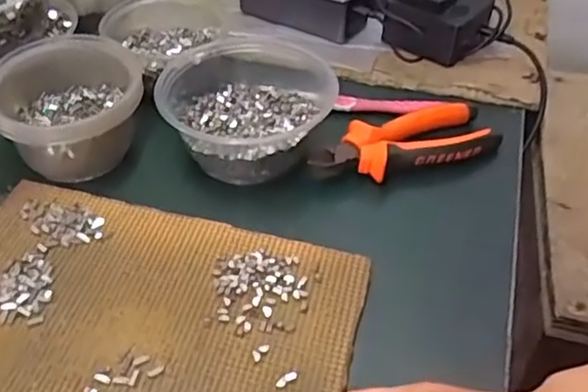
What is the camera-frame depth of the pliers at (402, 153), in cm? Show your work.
Opposite edges: (311, 172), (499, 134)
True size across the view ≈ 14.8 cm
Size in pixels = √((499 − 311)² + (172 − 134)²) = 192 px
Focal length ≈ 640 px
Distance from the camera = focal length × true size ÷ size in pixels = 640 × 14.8 ÷ 192 = 49.3 cm
